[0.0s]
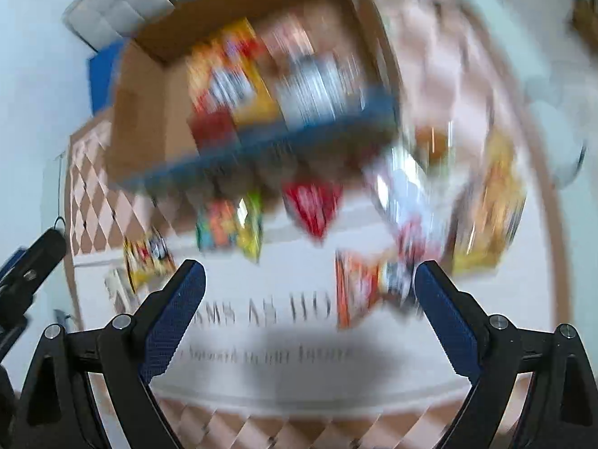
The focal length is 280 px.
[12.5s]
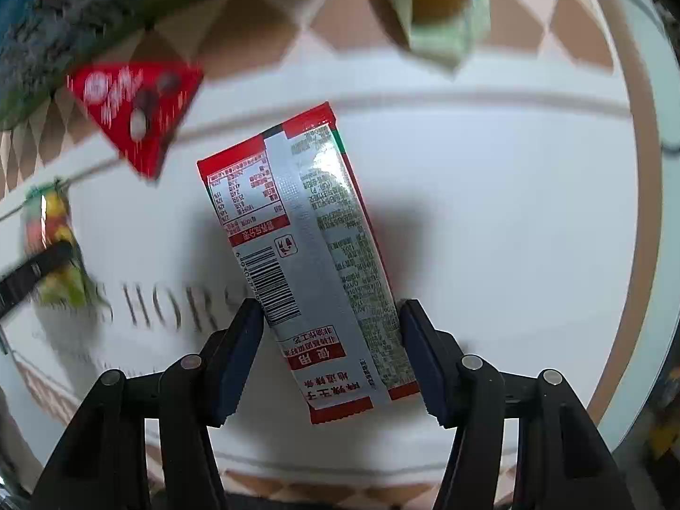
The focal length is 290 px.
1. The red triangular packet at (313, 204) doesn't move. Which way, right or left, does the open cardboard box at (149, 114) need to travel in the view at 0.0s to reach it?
right
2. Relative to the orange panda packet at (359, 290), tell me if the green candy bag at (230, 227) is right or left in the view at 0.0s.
left
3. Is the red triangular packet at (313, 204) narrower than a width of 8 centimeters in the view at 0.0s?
yes
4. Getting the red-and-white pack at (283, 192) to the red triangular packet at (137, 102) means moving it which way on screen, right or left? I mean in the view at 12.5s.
left
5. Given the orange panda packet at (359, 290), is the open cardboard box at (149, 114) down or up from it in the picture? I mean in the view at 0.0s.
up
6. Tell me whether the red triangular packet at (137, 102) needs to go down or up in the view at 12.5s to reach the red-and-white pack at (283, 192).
down
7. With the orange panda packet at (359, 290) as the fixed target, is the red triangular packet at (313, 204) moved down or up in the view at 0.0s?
down
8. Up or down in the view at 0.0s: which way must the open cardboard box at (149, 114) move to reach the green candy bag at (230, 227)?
down
